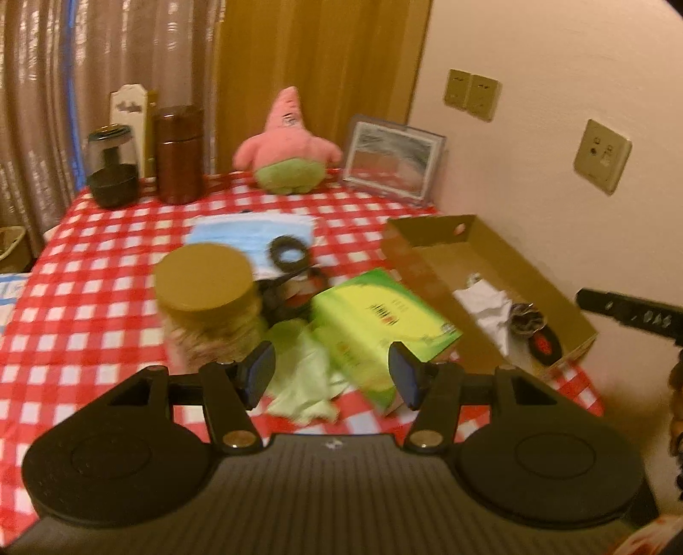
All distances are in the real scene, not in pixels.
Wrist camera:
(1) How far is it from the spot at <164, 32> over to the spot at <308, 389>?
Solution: roughly 156.1 centimetres
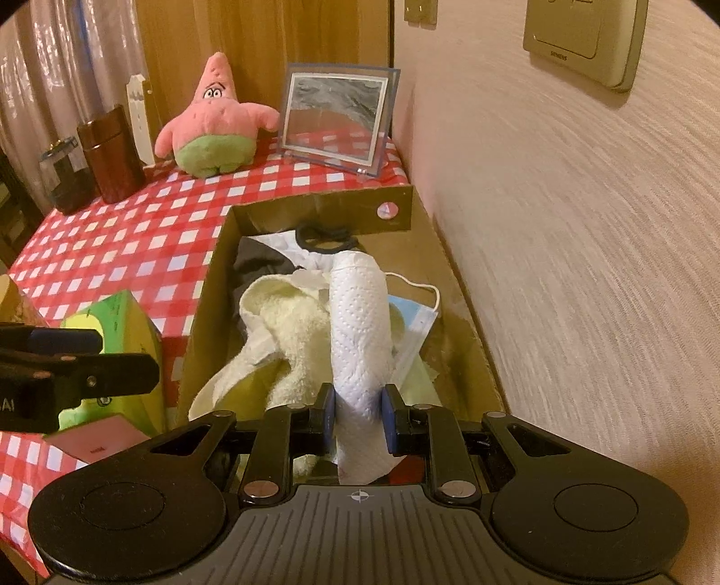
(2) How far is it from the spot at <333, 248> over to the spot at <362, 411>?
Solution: roughly 25.0 centimetres
